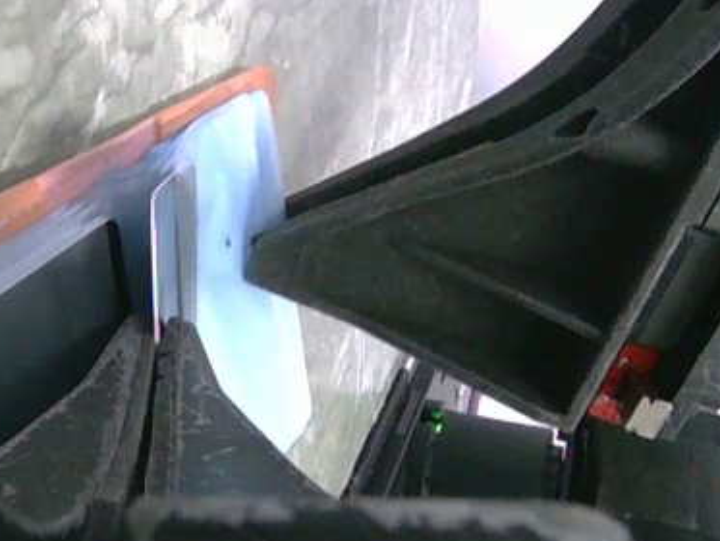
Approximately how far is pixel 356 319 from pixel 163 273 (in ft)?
0.186

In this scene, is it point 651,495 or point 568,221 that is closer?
point 568,221

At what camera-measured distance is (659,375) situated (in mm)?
192

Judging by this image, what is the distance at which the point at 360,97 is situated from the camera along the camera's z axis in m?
0.311

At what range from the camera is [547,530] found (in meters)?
0.035

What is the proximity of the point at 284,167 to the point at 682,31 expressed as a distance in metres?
0.113

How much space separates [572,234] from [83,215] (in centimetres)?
10.4

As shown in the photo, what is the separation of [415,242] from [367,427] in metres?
0.185

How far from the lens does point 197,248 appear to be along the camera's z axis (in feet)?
0.590

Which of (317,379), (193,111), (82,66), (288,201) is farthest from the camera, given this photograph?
(317,379)

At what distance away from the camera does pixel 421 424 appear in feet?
1.332

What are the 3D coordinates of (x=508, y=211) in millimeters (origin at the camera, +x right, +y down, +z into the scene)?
(31, -13, 189)

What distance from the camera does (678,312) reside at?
0.189 metres

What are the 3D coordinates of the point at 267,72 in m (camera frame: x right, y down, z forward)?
(-0.025, -0.054, 0.224)

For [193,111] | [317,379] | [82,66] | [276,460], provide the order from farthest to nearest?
[317,379]
[193,111]
[82,66]
[276,460]

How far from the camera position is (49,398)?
13.0cm

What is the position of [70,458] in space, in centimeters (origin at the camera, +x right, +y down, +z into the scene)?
(-2.9, 1.9, 8.1)

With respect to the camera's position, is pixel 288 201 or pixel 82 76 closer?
pixel 82 76

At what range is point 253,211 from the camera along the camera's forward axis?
0.667 feet

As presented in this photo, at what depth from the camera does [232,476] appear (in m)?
0.080

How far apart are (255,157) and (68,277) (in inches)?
3.12

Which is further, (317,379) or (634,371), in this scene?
(317,379)

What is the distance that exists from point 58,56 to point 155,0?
36 mm
